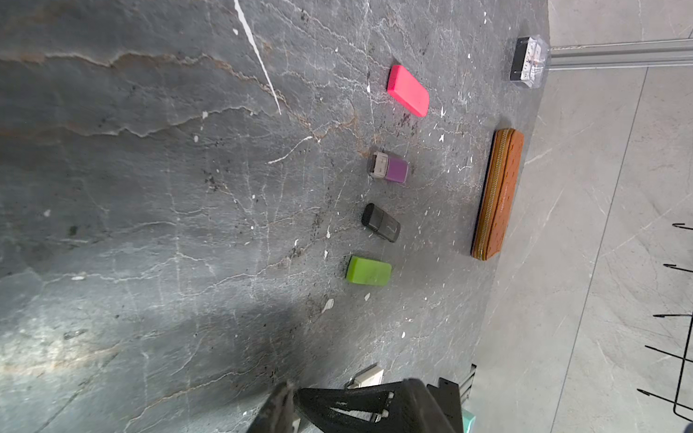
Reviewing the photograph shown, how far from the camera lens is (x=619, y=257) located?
0.65 m

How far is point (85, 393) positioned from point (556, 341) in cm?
83.7

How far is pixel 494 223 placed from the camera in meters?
0.48

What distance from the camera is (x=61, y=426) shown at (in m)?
0.11

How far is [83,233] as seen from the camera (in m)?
0.10

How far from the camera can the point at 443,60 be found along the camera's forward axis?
285 mm

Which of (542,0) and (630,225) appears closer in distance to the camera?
(542,0)

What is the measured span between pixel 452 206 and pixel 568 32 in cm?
58.9

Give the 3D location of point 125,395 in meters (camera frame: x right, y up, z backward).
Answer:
(-0.088, -0.067, -0.124)

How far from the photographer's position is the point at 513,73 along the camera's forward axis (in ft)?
1.54

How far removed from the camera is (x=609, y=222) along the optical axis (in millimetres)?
674

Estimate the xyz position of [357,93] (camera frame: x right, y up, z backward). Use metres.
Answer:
(0.007, 0.073, -0.201)

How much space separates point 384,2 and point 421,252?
21.9 cm

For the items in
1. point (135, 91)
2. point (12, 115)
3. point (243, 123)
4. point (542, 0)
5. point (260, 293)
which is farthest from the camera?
point (542, 0)

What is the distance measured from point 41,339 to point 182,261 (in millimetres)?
47

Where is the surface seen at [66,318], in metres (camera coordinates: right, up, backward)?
(-0.093, -0.032, -0.104)

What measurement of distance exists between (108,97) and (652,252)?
87.3cm

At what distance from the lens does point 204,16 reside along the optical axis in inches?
4.74

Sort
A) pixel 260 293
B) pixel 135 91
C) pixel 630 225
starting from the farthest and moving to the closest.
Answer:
pixel 630 225 > pixel 260 293 > pixel 135 91

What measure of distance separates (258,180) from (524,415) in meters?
0.85

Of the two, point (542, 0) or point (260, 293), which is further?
point (542, 0)

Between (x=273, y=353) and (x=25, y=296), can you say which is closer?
(x=25, y=296)

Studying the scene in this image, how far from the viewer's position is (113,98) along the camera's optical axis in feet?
0.34
